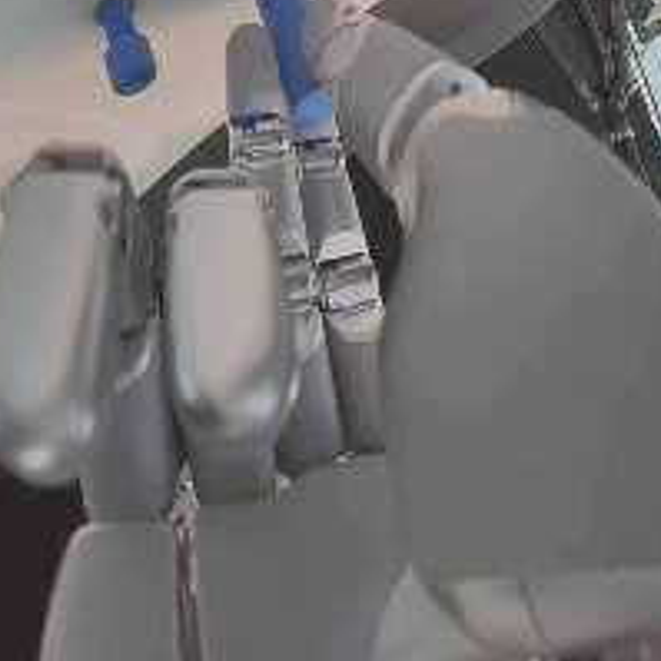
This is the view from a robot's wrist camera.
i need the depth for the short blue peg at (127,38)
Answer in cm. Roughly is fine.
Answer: 10 centimeters.
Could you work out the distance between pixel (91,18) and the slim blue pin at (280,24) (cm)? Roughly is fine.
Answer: 6 centimeters.
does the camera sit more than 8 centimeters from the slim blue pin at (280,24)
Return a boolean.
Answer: True
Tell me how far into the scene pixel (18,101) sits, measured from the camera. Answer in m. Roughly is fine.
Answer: 0.12 meters.
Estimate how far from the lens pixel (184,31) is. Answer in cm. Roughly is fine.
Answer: 14 centimeters.
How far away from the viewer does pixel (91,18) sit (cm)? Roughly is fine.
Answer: 11 centimeters.
